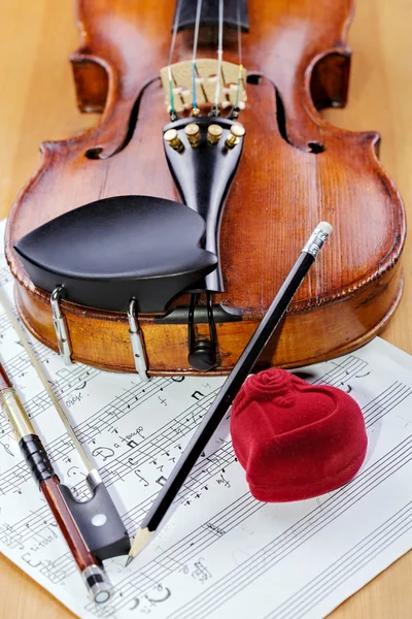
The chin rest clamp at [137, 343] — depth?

I'd say 71.4cm.

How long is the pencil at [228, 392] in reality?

Somewhere around 18.8cm.

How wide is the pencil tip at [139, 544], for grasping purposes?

0.6cm wide.

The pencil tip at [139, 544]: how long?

Best guess, 2.0cm.

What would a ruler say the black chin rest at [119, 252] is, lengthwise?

Around 9.4cm long.

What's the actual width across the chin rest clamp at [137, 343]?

Roughly 0.6cm.

